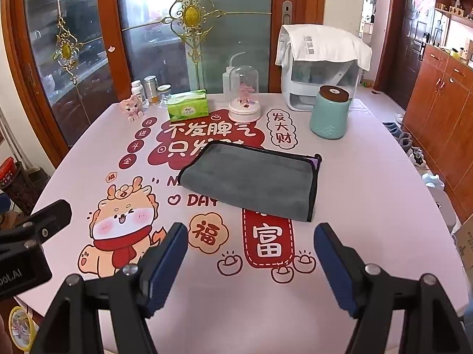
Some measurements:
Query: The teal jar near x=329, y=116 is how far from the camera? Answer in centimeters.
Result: 56.1 centimeters
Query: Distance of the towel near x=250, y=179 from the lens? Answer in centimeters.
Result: 48.6 centimeters
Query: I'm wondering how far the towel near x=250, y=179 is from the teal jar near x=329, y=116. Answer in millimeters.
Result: 286 millimeters
